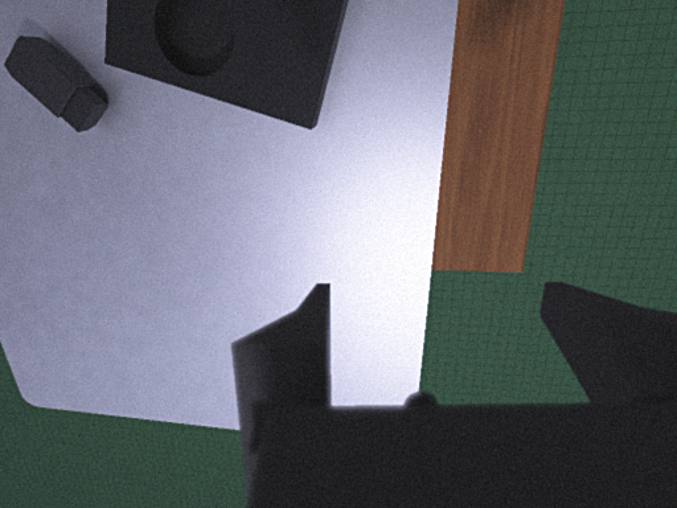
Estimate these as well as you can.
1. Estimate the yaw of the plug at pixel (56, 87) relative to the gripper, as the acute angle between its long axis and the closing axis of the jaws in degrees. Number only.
45
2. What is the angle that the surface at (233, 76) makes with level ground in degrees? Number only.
0
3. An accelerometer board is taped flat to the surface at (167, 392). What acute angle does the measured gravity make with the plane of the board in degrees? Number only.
90
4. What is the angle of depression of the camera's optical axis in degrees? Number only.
64
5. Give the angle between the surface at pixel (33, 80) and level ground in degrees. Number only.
0
